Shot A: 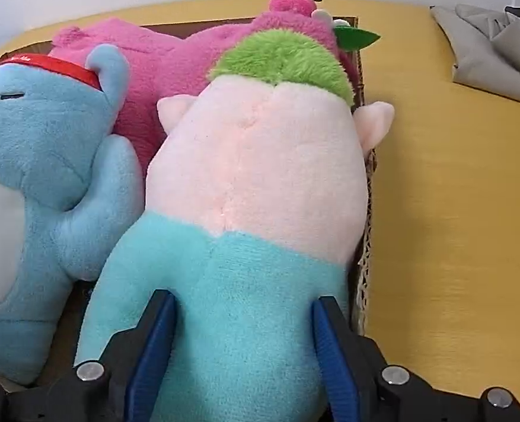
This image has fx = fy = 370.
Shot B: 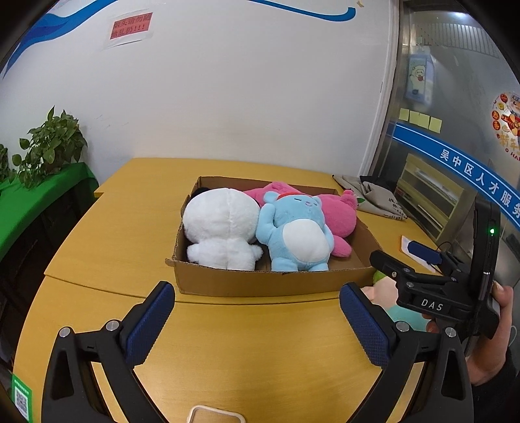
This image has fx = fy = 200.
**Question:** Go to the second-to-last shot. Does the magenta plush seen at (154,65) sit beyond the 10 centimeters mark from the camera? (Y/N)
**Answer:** Y

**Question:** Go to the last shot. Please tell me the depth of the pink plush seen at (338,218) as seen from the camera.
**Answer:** 46.7 centimeters

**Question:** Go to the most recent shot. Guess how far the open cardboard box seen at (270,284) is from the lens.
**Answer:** 33.1 centimeters

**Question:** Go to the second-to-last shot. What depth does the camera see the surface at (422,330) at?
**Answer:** 19.1 centimeters

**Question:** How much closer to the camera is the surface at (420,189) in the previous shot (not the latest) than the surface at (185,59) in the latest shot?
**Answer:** 36.0 centimeters

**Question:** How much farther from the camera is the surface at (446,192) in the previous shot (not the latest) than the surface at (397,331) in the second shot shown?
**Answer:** 20.1 centimeters

